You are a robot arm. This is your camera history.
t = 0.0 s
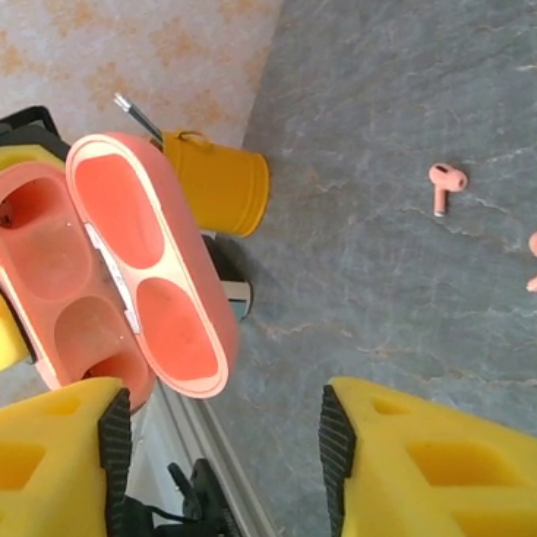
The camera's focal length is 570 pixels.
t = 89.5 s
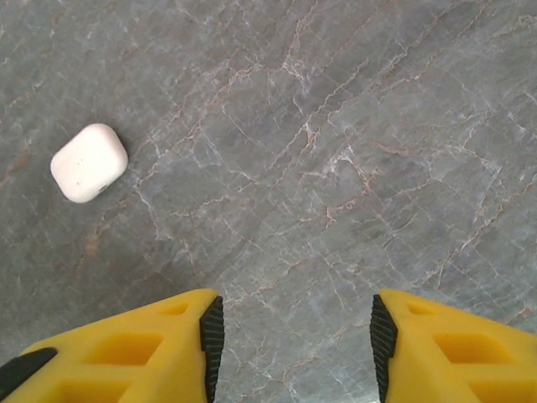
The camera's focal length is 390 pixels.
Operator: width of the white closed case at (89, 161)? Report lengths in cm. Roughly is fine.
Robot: 6
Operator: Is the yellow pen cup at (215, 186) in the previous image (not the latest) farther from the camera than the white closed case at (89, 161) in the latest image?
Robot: Yes
